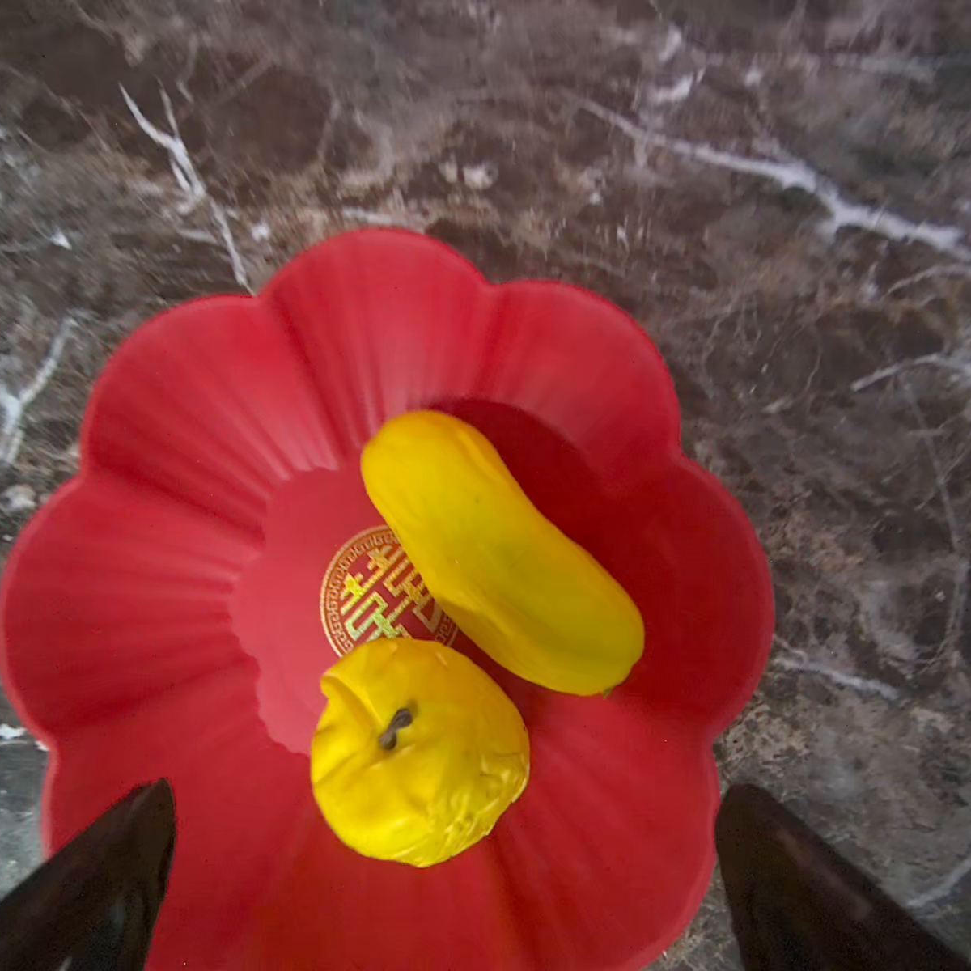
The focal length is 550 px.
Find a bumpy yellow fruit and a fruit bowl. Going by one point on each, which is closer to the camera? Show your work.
Bumpy yellow fruit: pixel (423, 736), depth ≈ 16.2 cm
Fruit bowl: pixel (207, 564), depth ≈ 22.8 cm
Compare the depths: 16.2 < 22.8
Answer: bumpy yellow fruit
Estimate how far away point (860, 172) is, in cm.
26.0
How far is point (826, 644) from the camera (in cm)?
22.1
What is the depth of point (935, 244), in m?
0.251
